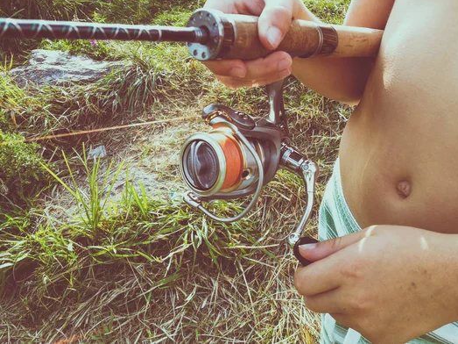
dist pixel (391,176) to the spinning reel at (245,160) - 5.1 inches.
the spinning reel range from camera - 20.5 inches.
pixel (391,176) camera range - 21.3 inches.
